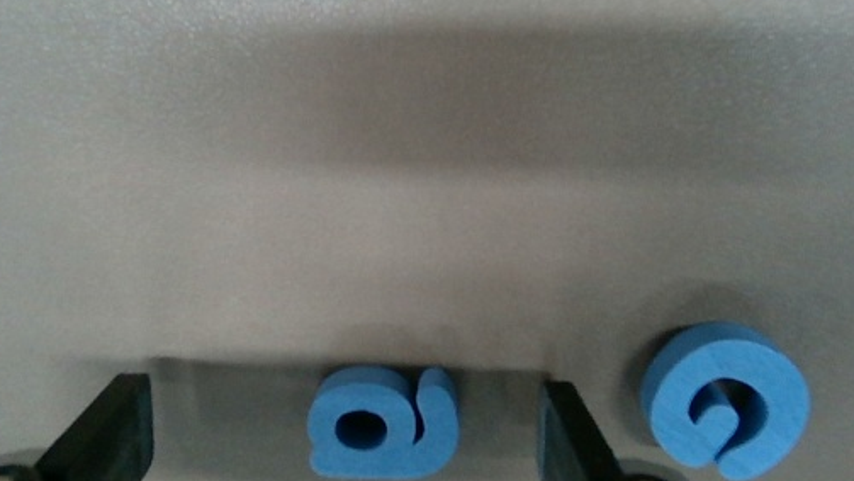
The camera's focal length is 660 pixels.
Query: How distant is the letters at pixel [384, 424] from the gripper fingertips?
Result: Approx. 1.7 cm.
